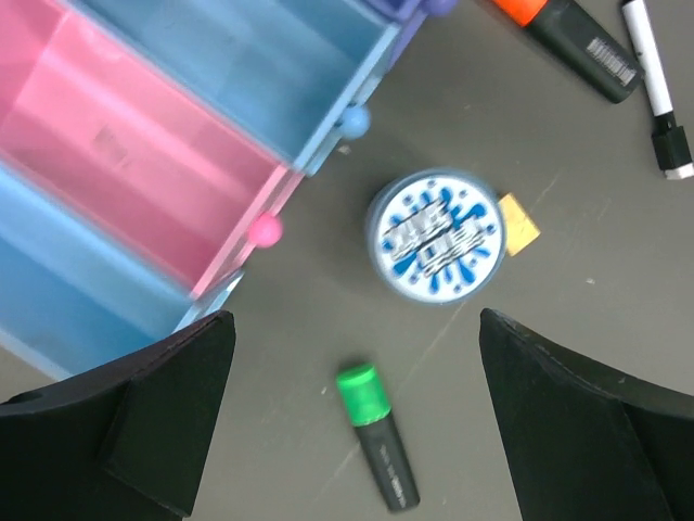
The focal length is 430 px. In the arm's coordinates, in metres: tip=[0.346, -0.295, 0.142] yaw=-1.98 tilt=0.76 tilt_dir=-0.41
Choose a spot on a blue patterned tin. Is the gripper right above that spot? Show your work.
Blue patterned tin: at (436, 234)
Where the gripper would land: (358, 270)
Gap right in the image ≈ 0.036 m
Gap up in the image ≈ 0.025 m
Image right, in the arm's axes = (cos(yaw), sin(yaw)) = (cos(-1.98), sin(-1.98)) = (-0.398, -0.917)
Image up, in the arm's axes = (-sin(yaw), cos(yaw)) = (0.917, -0.398)
Move = gap right * image right + gap up * image up = 0.036 * (-0.398, -0.917) + 0.025 * (0.917, -0.398) = (0.009, -0.043) m
New position = tip + move = (0.346, -0.295) + (0.009, -0.043) = (0.355, -0.338) m
Distance to move = sqrt(0.009^2 + (-0.043)^2) = 0.044 m
Lined up (within 0.02 m)? 0.044 >= 0.02, so no
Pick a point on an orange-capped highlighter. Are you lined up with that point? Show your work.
Orange-capped highlighter: at (564, 33)
Where the gripper would land: (358, 270)
Gap right in the image ≈ 0.117 m
Gap up in the image ≈ 0.135 m
Image right, in the arm's axes = (cos(yaw), sin(yaw)) = (cos(-1.98), sin(-1.98)) = (-0.398, -0.917)
Image up, in the arm's axes = (-sin(yaw), cos(yaw)) = (0.917, -0.398)
Move = gap right * image right + gap up * image up = 0.117 * (-0.398, -0.917) + 0.135 * (0.917, -0.398) = (0.077, -0.161) m
New position = tip + move = (0.346, -0.295) + (0.077, -0.161) = (0.423, -0.456) m
Distance to move = sqrt(0.077^2 + (-0.161)^2) = 0.178 m
Lined up (within 0.02 m)? 0.178 >= 0.02, so no
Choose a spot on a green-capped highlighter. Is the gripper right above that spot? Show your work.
Green-capped highlighter: at (378, 449)
Where the gripper would land: (358, 270)
Gap right in the image ≈ 0.012 m
Gap up in the image ≈ -0.116 m
Image right, in the arm's axes = (cos(yaw), sin(yaw)) = (cos(-1.98), sin(-1.98)) = (-0.398, -0.917)
Image up, in the arm's axes = (-sin(yaw), cos(yaw)) = (0.917, -0.398)
Move = gap right * image right + gap up * image up = 0.012 * (-0.398, -0.917) + (-0.116) * (0.917, -0.398) = (-0.111, 0.035) m
New position = tip + move = (0.346, -0.295) + (-0.111, 0.035) = (0.235, -0.260) m
Distance to move = sqrt((-0.111)^2 + 0.035^2) = 0.116 m
Lined up (within 0.02 m)? 0.116 >= 0.02, so no
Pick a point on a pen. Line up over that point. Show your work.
Pen: at (656, 88)
Where the gripper would land: (358, 270)
Gap right in the image ≈ 0.176 m
Gap up in the image ≈ 0.107 m
Image right, in the arm's axes = (cos(yaw), sin(yaw)) = (cos(-1.98), sin(-1.98)) = (-0.398, -0.917)
Image up, in the arm's axes = (-sin(yaw), cos(yaw)) = (0.917, -0.398)
Move = gap right * image right + gap up * image up = 0.176 * (-0.398, -0.917) + 0.107 * (0.917, -0.398) = (0.028, -0.204) m
New position = tip + move = (0.346, -0.295) + (0.028, -0.204) = (0.374, -0.499) m
Distance to move = sqrt(0.028^2 + (-0.204)^2) = 0.206 m
Lined up before moving (within 0.02 m)? 0.206 >= 0.02, so no
